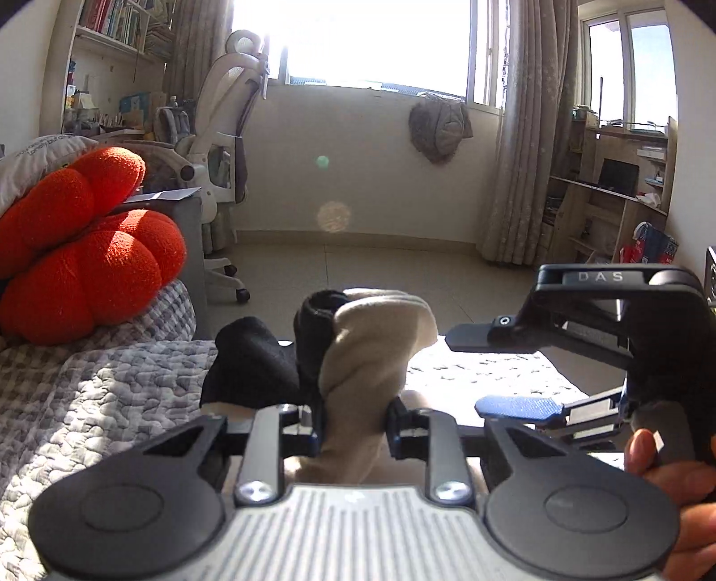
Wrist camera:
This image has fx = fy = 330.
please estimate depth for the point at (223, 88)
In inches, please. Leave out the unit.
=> 34.8
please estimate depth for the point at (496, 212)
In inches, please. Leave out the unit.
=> 77.9
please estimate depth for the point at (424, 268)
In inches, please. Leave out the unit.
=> 75.9
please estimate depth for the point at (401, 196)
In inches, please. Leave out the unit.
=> 82.9
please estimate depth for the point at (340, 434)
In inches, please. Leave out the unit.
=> 4.5
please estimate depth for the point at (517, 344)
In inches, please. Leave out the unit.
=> 5.8
